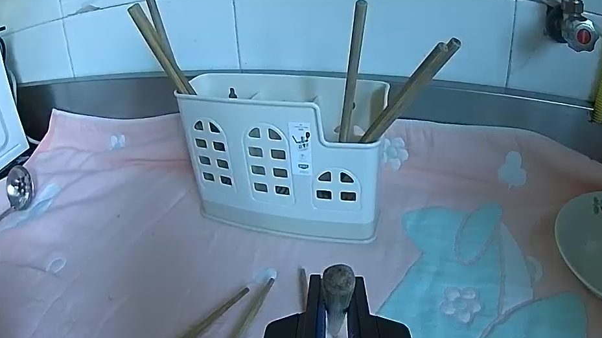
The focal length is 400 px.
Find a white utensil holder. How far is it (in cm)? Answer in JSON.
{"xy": [272, 164], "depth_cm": 35.3}
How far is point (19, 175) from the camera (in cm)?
43.4
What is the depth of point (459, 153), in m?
0.44
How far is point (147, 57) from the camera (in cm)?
50.9
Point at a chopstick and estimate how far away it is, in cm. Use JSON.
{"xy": [441, 53], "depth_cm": 23.6}
